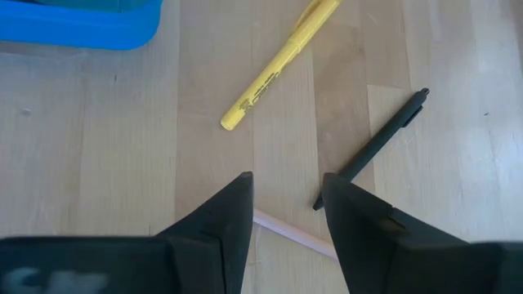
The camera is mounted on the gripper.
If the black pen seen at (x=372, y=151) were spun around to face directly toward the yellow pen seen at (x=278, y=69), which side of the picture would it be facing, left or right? left
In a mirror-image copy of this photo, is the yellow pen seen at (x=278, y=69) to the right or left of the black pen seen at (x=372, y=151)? right
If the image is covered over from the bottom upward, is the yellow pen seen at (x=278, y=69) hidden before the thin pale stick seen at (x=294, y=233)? no
